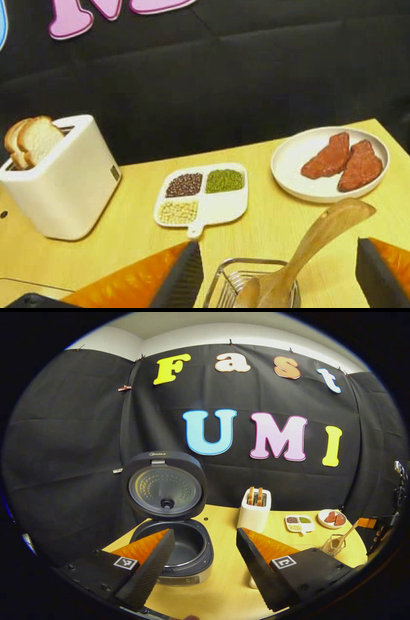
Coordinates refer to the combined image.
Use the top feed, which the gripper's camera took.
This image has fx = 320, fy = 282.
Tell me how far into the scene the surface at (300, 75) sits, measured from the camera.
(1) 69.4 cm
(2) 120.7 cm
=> 1
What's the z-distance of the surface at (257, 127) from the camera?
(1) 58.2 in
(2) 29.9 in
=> 2
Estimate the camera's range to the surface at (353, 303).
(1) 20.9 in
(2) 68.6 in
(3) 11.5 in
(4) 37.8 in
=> 3
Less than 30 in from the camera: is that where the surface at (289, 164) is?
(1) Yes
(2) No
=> 1
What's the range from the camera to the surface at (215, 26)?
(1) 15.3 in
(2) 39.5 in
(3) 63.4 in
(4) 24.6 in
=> 4
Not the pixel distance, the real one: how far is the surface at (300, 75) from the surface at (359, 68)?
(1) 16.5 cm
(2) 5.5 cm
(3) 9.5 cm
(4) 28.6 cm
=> 1
